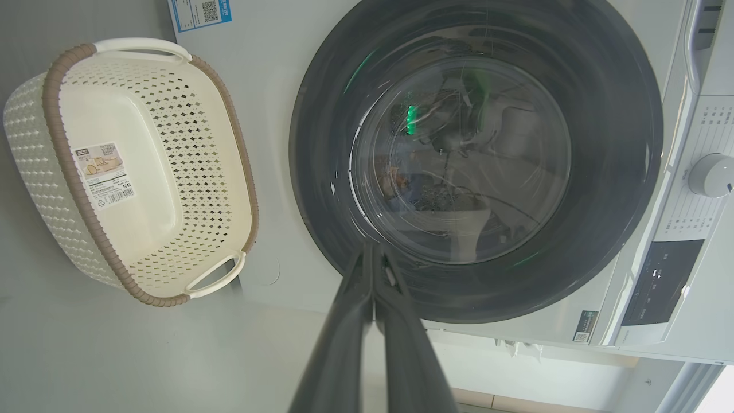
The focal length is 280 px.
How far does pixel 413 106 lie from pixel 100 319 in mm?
526

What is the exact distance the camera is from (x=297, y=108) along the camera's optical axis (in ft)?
1.24

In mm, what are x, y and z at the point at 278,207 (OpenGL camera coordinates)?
(-157, 26, -492)

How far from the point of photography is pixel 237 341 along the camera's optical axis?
646 mm

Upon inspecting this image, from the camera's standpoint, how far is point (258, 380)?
73.0cm

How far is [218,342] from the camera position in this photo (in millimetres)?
585

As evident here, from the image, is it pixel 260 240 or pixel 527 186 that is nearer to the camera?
pixel 527 186

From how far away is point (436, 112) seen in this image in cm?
40.4

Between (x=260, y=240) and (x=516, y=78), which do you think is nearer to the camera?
(x=516, y=78)

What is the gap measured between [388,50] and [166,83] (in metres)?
0.30

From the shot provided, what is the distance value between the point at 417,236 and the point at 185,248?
0.37 metres

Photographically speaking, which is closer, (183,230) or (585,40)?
(585,40)

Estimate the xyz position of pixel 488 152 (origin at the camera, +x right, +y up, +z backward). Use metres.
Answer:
(0.175, 0.101, -0.401)

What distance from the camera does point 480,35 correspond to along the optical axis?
1.106 ft

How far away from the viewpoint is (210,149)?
0.42 meters

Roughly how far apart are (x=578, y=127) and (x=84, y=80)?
23.49 inches

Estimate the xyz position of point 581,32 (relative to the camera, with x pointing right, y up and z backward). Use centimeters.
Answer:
(23.2, 20.7, -28.8)

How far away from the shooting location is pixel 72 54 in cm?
20.8

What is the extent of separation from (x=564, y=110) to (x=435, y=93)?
166mm

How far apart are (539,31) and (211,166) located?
47.9 centimetres

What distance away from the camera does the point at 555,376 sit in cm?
125.4
